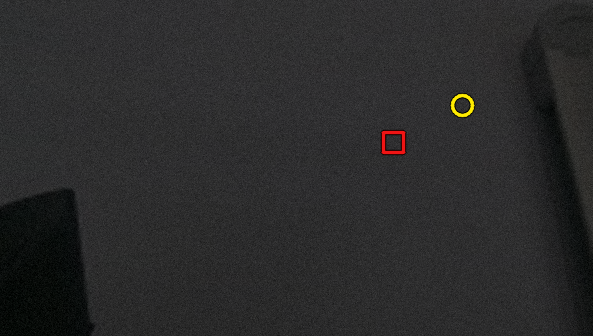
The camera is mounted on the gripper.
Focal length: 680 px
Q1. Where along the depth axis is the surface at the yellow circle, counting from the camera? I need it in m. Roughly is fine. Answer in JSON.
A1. {"result_m": 0.21}

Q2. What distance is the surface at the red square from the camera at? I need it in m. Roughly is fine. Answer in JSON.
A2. {"result_m": 0.20}

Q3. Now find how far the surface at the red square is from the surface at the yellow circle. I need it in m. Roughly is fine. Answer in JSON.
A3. {"result_m": 0.03}

